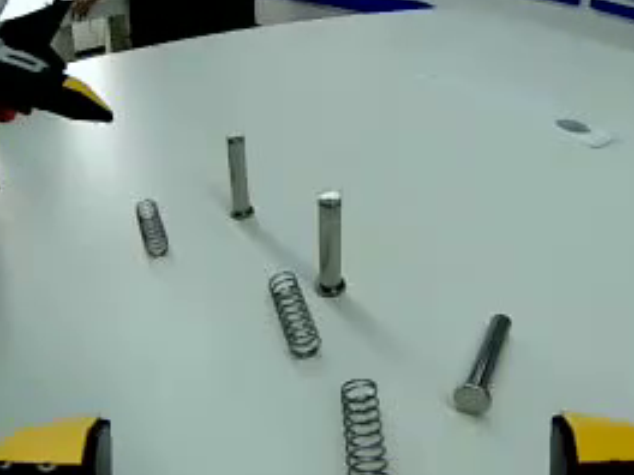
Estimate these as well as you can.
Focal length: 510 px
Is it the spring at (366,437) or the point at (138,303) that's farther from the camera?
point at (138,303)
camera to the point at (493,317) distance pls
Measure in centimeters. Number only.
24.2
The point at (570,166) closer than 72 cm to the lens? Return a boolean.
true
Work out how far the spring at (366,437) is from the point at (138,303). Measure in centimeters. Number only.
14.5
